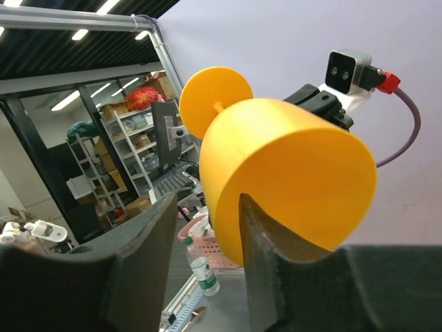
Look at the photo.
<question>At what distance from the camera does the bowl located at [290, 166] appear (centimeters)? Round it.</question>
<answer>12cm</answer>
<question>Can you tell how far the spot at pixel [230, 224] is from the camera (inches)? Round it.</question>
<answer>5in</answer>
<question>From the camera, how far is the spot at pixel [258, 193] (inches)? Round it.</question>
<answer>5in</answer>
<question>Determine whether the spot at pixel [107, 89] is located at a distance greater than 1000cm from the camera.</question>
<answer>Nope</answer>
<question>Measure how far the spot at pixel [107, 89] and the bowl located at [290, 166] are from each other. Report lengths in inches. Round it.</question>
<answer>186in</answer>
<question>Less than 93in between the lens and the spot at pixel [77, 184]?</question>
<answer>Nope</answer>
